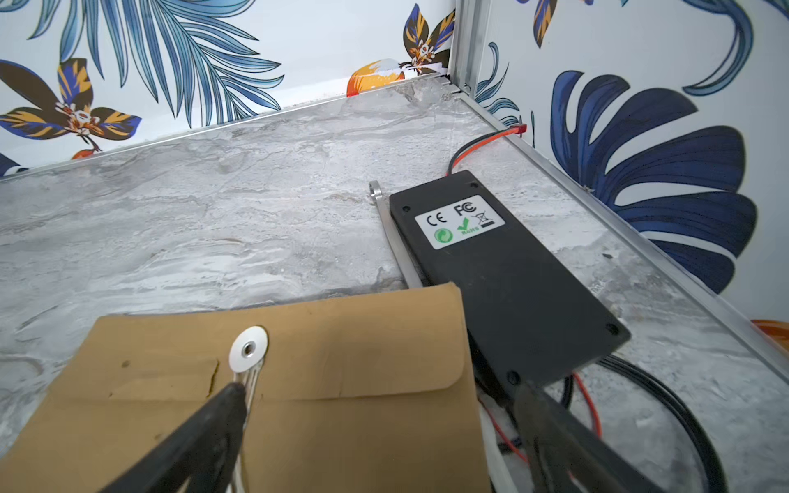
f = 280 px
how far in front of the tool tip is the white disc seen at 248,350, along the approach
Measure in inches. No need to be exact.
~2 inches
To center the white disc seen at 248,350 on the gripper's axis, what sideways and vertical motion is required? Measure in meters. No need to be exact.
0.08 meters left, 0.04 meters down
